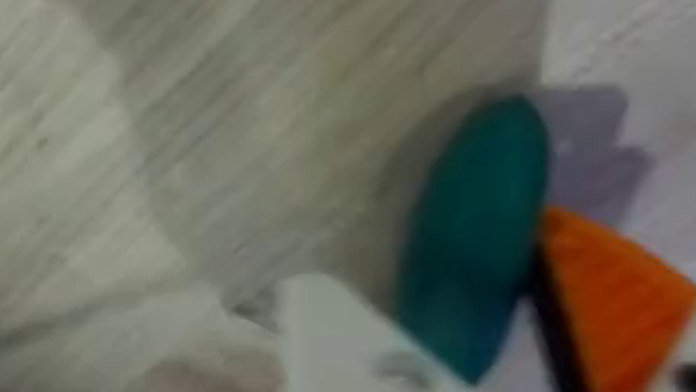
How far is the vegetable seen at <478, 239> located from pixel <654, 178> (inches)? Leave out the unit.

2.3

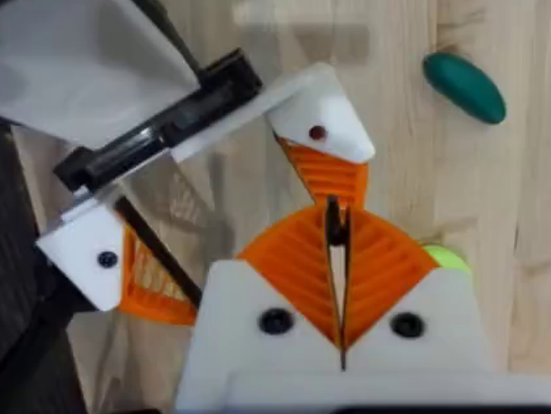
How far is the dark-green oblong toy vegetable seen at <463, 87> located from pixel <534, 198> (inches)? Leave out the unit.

6.1

